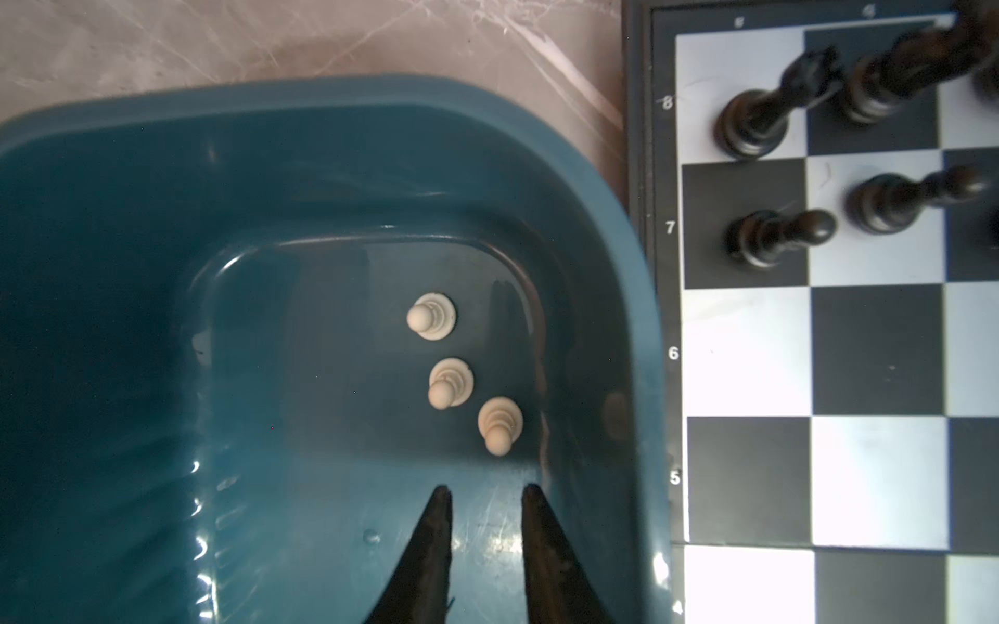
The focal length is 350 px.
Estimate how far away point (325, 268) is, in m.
0.130
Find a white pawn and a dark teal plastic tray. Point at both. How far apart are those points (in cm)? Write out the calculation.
White pawn: at (501, 419), depth ≈ 12.2 cm
Dark teal plastic tray: at (230, 230), depth ≈ 12.1 cm
Difference in the image plane ≈ 11.2 cm
Depth difference = 12.2 − 12.1 = 0.1 cm
Distance = √(difference in the image plane² + depth difference²) = √(11.2² + 0.1²) = 11.2 cm
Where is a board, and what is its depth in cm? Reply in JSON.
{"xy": [834, 358], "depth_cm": 10.2}
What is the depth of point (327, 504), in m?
0.133
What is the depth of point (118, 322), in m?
0.112
